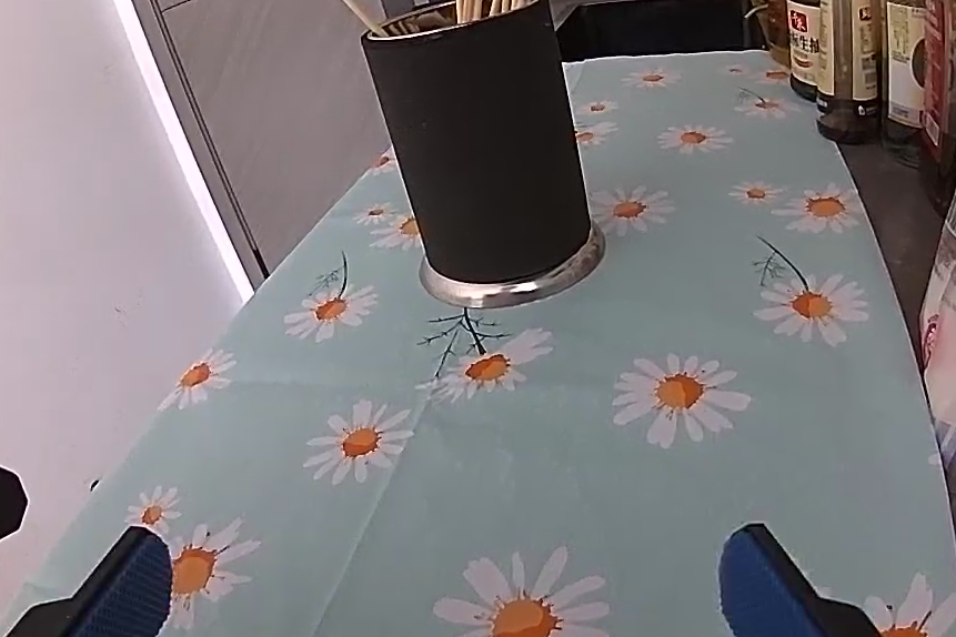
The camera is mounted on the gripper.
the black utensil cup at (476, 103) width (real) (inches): 3.9
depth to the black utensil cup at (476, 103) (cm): 33.3
